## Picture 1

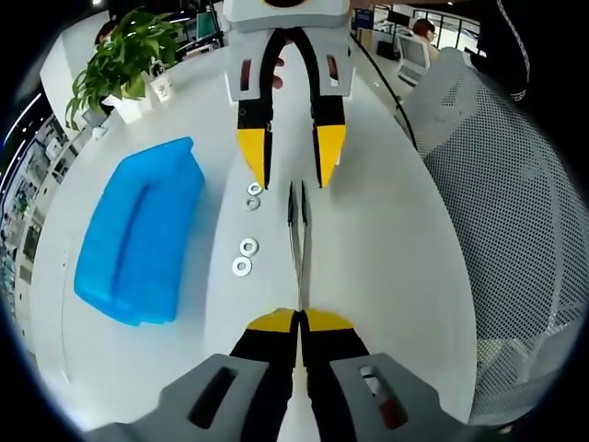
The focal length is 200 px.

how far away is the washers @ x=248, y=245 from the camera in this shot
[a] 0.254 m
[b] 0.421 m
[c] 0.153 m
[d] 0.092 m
c
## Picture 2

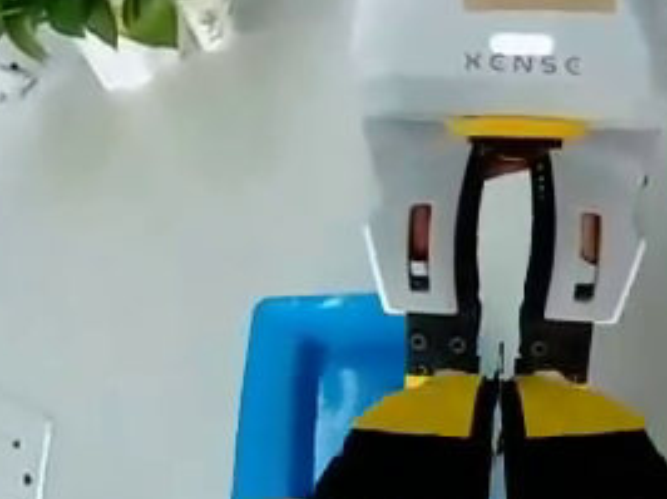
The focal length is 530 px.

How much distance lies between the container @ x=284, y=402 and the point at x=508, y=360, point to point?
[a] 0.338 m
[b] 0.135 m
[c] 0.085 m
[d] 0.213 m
b
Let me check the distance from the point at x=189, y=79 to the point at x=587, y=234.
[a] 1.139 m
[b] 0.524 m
b
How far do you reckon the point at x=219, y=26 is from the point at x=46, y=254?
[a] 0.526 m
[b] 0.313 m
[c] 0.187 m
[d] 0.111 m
b
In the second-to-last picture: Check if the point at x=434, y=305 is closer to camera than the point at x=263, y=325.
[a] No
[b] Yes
a
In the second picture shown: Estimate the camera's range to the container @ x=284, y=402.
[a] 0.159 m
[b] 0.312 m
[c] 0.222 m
b
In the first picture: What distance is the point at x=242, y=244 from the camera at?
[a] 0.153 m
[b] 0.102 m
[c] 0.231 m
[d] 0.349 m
a
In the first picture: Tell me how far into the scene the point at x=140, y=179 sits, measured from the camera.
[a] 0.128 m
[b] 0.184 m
b
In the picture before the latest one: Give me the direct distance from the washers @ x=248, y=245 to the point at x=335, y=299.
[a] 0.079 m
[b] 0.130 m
a
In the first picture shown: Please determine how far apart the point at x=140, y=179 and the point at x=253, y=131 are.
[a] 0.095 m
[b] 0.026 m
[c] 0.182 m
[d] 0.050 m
c
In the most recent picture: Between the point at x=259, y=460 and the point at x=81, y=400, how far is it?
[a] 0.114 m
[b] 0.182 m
b
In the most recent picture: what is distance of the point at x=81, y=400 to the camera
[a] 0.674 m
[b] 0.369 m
b
